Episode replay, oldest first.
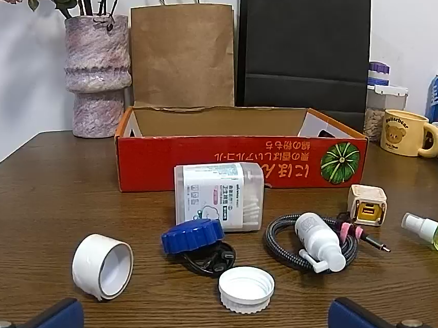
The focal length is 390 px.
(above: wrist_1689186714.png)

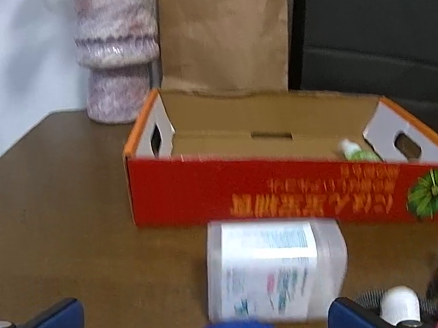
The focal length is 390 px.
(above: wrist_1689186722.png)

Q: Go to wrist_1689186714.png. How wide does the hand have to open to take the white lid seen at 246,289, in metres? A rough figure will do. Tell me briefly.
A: 0.04 metres wide.
